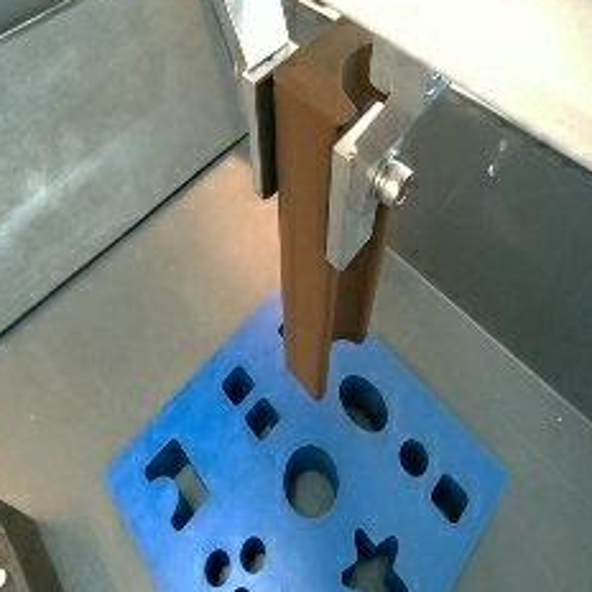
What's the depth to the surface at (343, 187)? 11.7 centimeters
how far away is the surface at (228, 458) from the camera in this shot 32.5 centimeters
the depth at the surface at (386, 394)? 34.5 centimeters
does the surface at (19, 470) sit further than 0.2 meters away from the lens yes
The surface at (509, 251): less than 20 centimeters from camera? no
